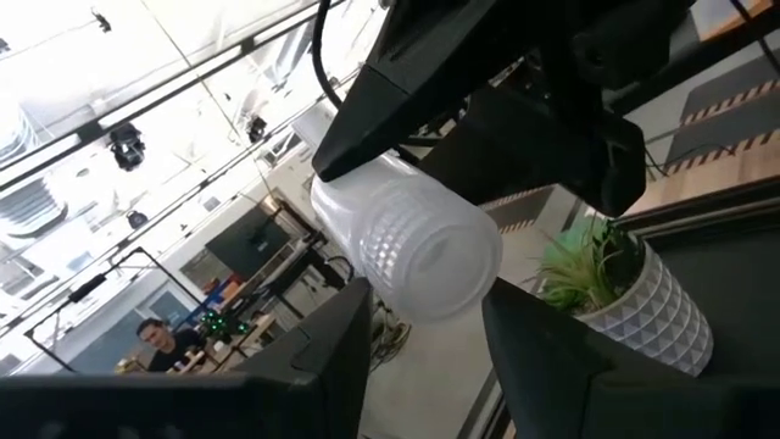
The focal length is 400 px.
**where is the white bottle relative to the camera? answer as x, y, z in inches, using x right, y down, z forward.**
0.2, 0.1, 3.6

